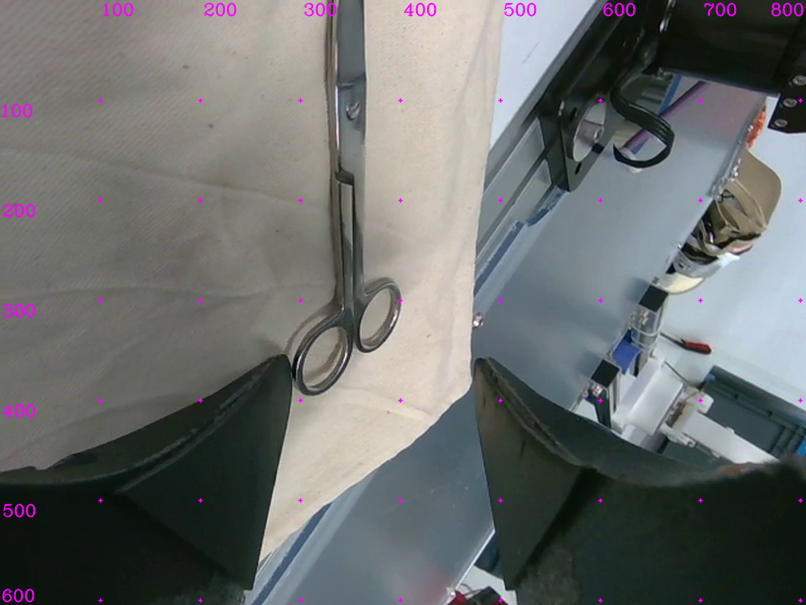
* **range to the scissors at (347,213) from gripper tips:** 46 millimeters
